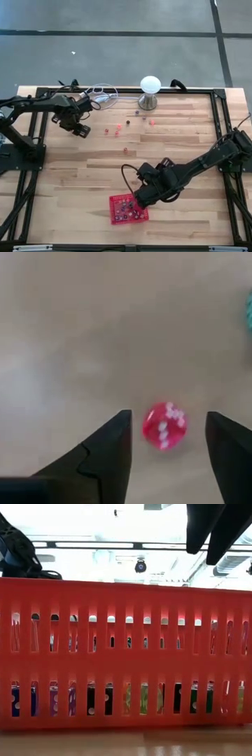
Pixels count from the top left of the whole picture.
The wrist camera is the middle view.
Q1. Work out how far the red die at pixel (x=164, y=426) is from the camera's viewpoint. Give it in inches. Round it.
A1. About 4 inches

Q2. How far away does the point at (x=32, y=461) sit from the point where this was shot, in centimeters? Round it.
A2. About 13 centimeters

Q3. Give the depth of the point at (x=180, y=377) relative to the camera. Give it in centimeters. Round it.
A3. About 11 centimeters

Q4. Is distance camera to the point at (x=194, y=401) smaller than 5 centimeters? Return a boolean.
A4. False

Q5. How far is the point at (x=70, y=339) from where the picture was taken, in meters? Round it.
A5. About 0.11 meters

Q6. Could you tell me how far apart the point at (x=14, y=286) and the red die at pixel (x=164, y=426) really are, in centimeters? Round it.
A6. About 8 centimeters

